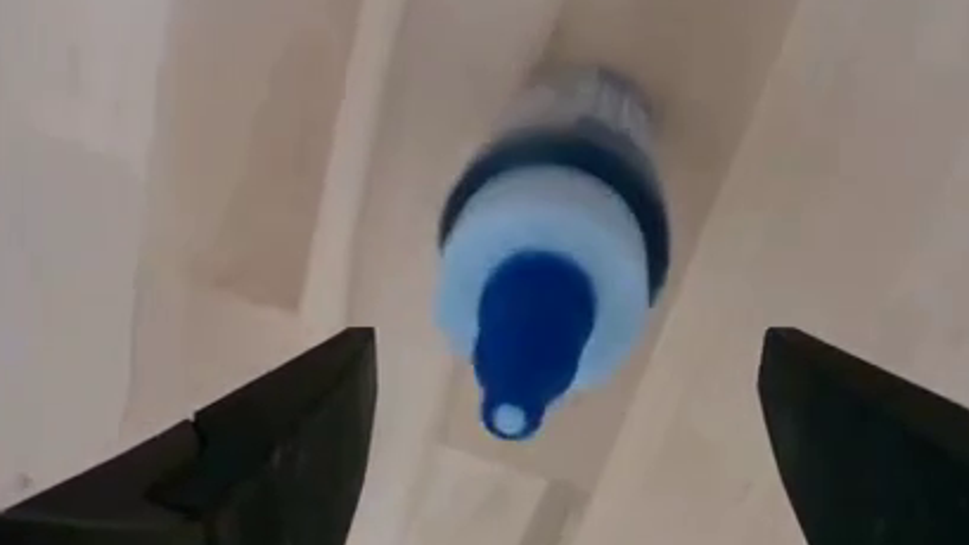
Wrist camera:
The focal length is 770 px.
What's the sideways correction so the jaws line up with the blue bottle at <546, 271>?
left: 5 mm
According to the camera on the gripper, do we move up or down to point at the blue bottle at <546, 271>?
Options: down | up
up
